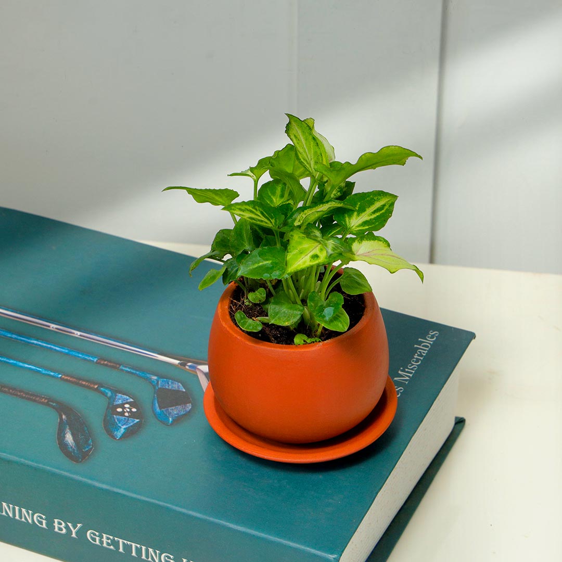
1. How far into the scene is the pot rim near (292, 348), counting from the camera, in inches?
About 23.1 inches.
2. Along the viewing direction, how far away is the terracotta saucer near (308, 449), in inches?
It's 24.5 inches away.
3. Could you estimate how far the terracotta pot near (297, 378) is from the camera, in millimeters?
Maybe 590 millimeters.
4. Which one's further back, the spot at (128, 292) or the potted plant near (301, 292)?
The spot at (128, 292).
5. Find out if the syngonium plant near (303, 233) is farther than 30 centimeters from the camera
Yes
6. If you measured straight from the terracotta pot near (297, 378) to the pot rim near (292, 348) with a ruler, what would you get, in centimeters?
1.5 centimeters or so.
